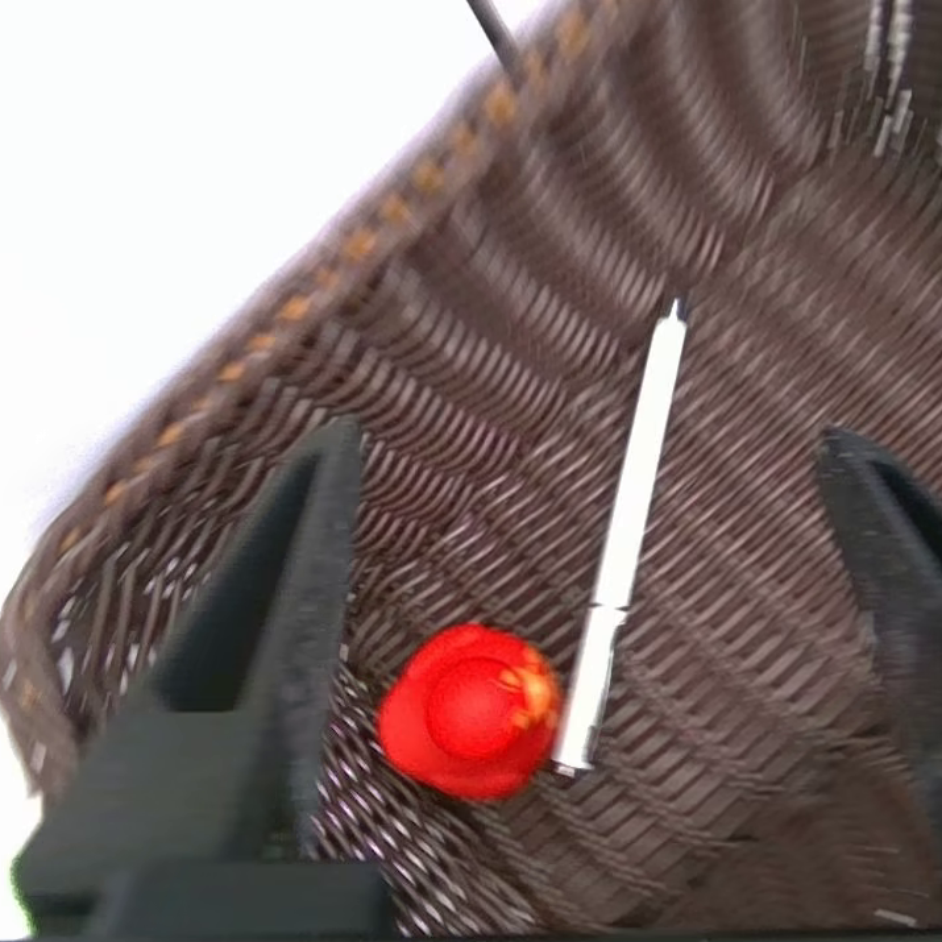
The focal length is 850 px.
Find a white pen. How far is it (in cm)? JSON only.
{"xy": [625, 535], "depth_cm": 25.1}
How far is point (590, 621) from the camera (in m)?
0.251
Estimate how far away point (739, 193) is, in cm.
24.3
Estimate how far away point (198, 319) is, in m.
0.183
